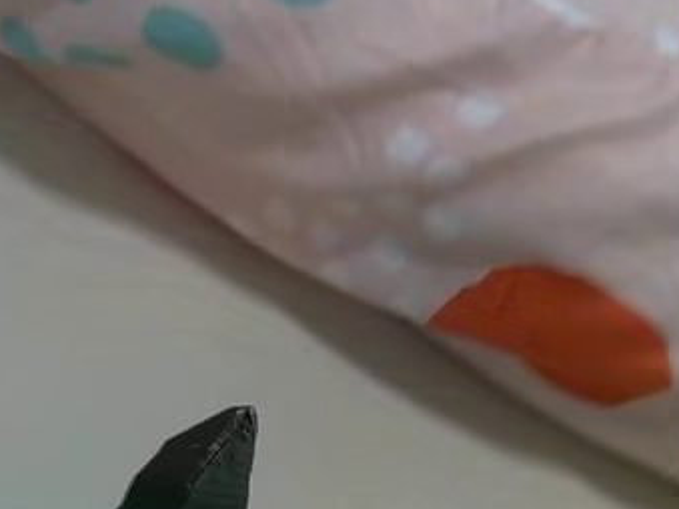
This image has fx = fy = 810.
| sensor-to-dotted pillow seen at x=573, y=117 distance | 168 millimeters |
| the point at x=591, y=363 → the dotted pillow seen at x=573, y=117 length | 57 millimeters |
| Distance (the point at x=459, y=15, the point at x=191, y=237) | 103 millimeters |
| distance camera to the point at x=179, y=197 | 240 millimeters |
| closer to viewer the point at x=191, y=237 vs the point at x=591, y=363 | the point at x=591, y=363 |
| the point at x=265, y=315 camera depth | 225 millimeters |
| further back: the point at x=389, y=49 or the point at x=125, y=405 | the point at x=125, y=405 |
